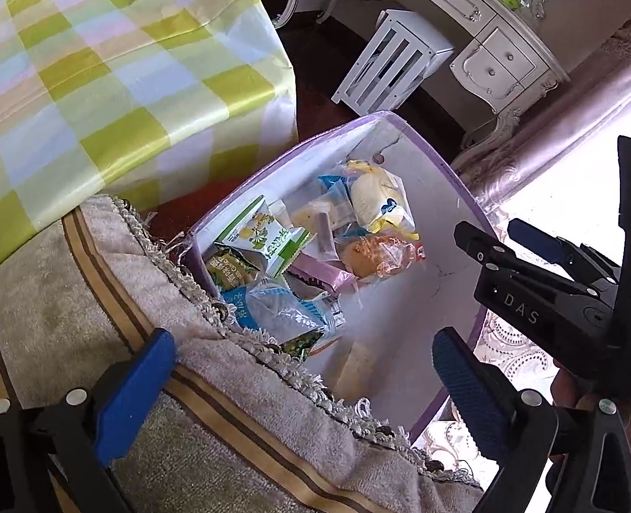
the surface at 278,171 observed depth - 27 cm
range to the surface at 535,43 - 72 cm
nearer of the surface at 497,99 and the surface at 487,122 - the surface at 497,99
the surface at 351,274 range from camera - 36 cm
